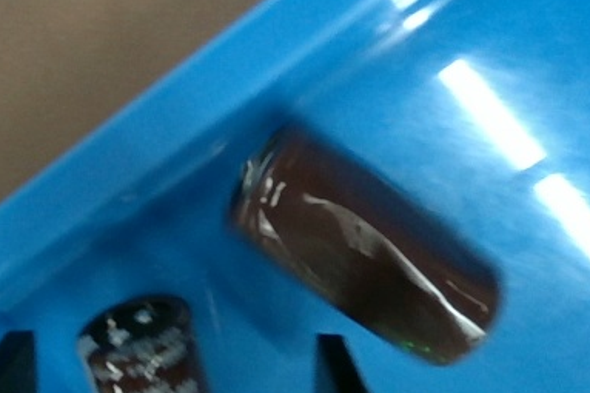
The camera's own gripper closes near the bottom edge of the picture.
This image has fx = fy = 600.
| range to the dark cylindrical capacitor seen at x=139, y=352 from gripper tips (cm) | 2.4 |
